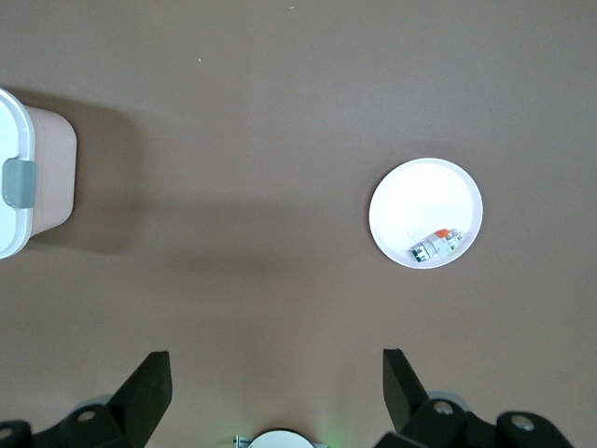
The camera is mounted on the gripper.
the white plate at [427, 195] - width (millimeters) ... 187
